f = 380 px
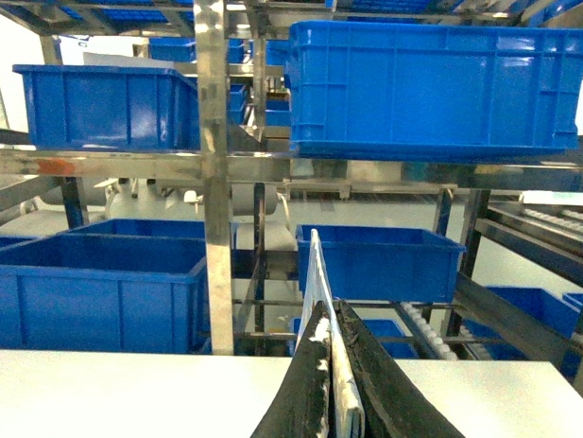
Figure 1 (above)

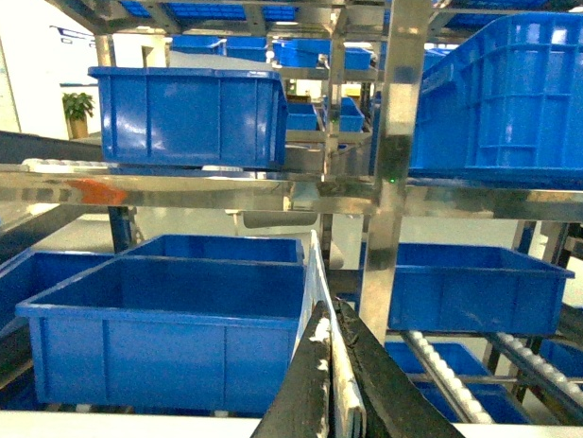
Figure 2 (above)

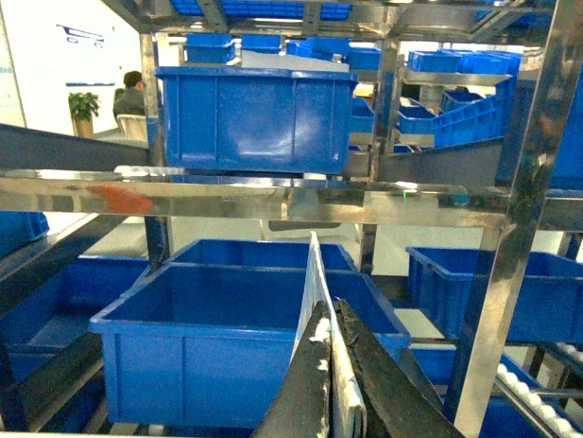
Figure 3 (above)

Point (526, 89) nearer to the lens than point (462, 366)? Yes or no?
Yes

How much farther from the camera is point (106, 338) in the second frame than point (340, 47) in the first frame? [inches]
3 in

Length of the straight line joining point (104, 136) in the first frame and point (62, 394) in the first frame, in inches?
21 in

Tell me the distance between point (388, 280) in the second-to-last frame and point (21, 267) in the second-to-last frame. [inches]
53 in

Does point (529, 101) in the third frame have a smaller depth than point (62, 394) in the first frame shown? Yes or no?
Yes

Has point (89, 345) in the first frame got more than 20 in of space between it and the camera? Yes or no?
Yes

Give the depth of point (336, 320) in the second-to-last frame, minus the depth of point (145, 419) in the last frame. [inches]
-19 in

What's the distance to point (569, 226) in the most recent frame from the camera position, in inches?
16 in

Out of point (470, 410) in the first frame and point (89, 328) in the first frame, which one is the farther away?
Point (89, 328) in the first frame

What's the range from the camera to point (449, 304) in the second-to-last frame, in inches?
37 in

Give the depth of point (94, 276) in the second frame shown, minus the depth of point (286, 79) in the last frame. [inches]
6 in

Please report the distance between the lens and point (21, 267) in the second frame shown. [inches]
52 in

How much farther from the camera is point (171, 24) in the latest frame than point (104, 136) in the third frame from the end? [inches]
6 in

